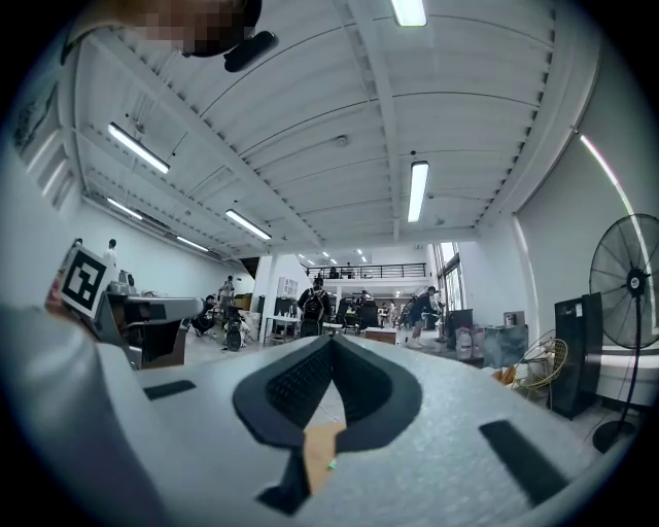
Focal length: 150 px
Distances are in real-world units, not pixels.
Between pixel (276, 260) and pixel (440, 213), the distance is 436cm.
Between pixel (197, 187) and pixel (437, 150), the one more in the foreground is pixel (437, 150).
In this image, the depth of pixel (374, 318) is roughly 394cm.
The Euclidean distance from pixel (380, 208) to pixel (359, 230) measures 88cm.
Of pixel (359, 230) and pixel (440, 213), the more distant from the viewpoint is pixel (359, 230).
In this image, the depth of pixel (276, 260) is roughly 454cm.
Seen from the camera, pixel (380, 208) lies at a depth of 267cm.
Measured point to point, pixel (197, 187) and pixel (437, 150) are 391cm apart.
